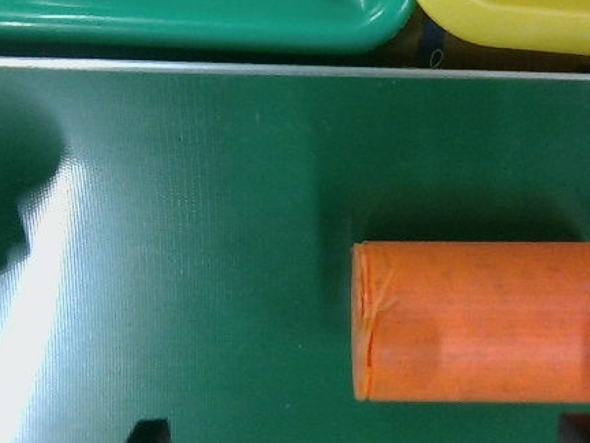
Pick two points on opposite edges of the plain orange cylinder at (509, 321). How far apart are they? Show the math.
True size ≈ 4.4 cm
Edge pixels: (509, 242), (509, 401)
Apparent size = 401 − 242 = 159 px
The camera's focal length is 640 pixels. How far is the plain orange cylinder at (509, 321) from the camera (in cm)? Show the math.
Depth = focal length × true size ÷ apparent size = 640 × 4.4 ÷ 159 = 17.7 cm
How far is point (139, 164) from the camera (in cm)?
19.3
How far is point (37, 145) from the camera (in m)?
0.192
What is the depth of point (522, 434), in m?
0.215
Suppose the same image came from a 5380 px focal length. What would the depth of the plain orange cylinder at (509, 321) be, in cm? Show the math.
Depth = focal length × true size ÷ apparent size = 5380 × 4.4 ÷ 159 = 148.9 cm
